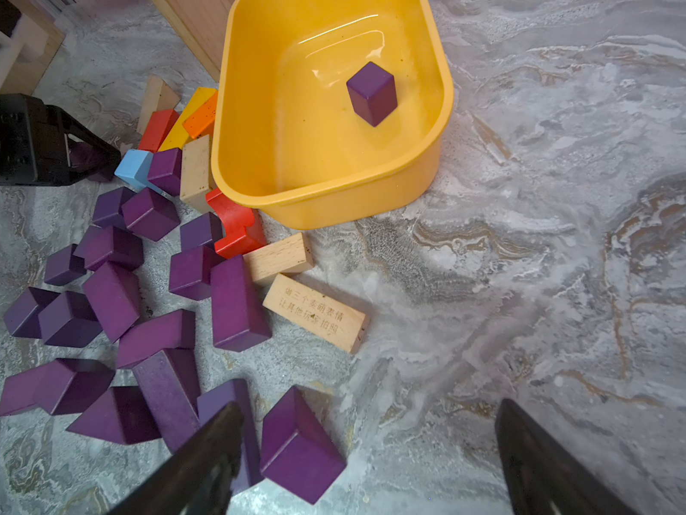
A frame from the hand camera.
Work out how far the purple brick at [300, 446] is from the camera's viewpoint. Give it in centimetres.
I'd say 16.5cm.

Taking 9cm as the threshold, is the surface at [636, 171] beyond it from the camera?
Yes

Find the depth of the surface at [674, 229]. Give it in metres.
It's roughly 0.157m from the lens.

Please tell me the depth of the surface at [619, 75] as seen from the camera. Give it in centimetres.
Around 19.8cm.

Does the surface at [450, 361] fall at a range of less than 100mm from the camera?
No

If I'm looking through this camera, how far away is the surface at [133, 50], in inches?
Looks like 17.7in.

